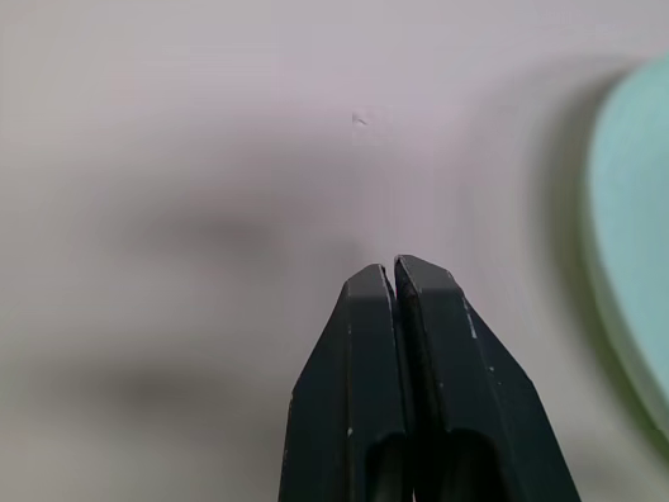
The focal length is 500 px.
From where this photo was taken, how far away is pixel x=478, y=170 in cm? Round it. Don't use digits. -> Sixteen centimetres
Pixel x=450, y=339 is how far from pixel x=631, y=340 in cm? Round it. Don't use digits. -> Nine centimetres
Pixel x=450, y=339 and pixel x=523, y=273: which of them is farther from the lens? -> Pixel x=523, y=273
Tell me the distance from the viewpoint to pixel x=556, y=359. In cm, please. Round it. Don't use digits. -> Thirteen centimetres
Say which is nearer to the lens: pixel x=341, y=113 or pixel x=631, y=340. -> Pixel x=631, y=340
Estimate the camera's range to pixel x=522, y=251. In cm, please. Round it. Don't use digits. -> Fifteen centimetres
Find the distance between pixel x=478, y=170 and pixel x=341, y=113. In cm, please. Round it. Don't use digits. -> Five centimetres
